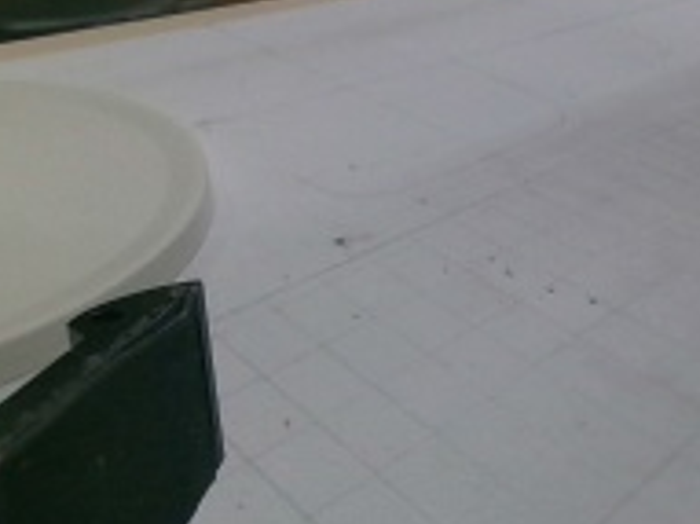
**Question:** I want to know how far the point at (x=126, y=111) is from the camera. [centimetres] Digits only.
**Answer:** 35.0

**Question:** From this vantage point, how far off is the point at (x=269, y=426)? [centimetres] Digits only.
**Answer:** 20.5

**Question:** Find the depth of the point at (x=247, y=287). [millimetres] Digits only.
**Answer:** 260

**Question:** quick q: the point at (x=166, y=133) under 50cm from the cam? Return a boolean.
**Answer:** True

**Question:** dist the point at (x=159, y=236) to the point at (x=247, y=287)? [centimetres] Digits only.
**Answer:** 3.2

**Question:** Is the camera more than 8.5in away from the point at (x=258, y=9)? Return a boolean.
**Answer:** True

